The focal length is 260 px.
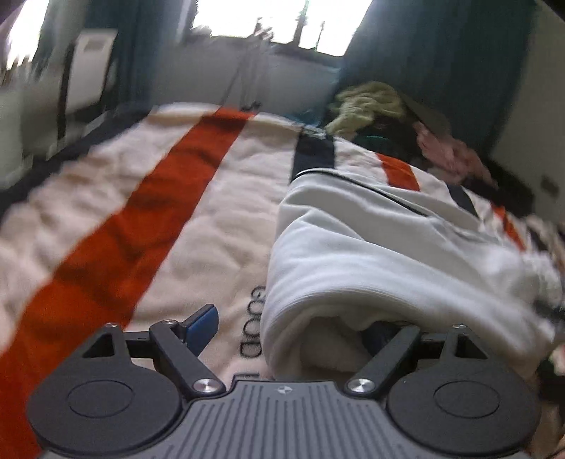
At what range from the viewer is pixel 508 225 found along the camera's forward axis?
0.601 metres

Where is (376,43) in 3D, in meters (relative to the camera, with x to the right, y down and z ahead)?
(0.550, -1.229, 1.169)

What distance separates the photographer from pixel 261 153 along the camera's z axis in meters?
0.507

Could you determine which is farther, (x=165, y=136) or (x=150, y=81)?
(x=150, y=81)

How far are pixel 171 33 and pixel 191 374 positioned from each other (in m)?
1.957

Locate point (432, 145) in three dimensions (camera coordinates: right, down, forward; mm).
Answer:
(774, -535, 1164)

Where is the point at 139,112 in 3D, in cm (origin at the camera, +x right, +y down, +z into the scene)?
(-33.5, -30.9, 47.8)

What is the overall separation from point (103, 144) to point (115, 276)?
32.0cm

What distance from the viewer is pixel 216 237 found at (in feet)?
0.885

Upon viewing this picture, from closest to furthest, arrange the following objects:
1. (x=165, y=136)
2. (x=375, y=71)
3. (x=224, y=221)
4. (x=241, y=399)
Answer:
(x=241, y=399)
(x=224, y=221)
(x=165, y=136)
(x=375, y=71)

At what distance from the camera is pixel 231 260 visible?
256mm

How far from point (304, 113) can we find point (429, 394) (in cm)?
156.7

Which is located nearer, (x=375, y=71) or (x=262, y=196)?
(x=262, y=196)

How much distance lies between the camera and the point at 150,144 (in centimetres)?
40.4

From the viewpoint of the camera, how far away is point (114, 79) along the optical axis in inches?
47.49

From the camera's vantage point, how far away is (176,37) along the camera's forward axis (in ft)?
3.951

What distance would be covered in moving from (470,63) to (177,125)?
1954mm

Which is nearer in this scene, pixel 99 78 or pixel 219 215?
pixel 219 215

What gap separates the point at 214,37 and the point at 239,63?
26.7cm

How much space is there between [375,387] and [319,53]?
186.0 cm

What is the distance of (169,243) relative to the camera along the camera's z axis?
0.253m

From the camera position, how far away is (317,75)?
139.2cm

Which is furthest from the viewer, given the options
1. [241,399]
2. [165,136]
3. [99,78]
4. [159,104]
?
[159,104]
